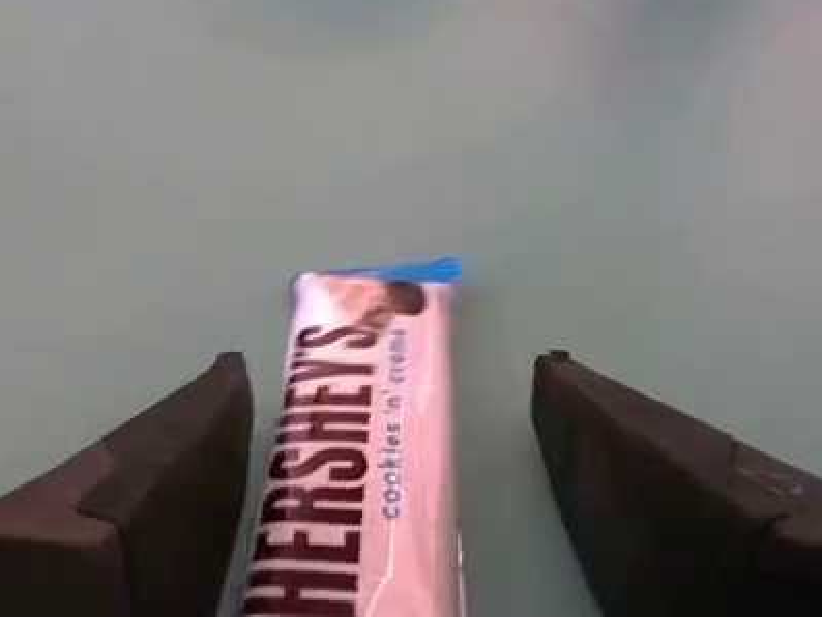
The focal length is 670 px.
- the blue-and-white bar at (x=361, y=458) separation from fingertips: 0.018 m.
